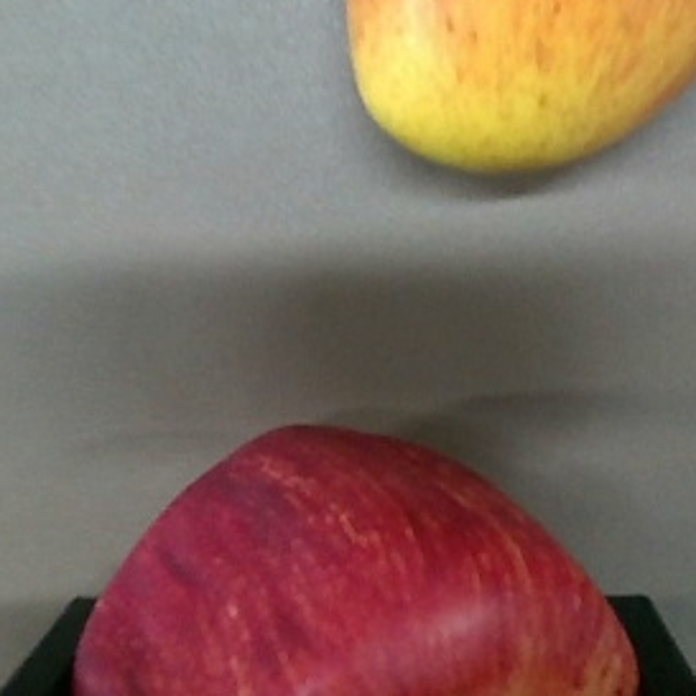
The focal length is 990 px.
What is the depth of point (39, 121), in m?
0.158
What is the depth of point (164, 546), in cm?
13.2
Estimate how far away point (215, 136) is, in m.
0.159
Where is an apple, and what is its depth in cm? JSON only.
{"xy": [345, 656], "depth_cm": 11.5}
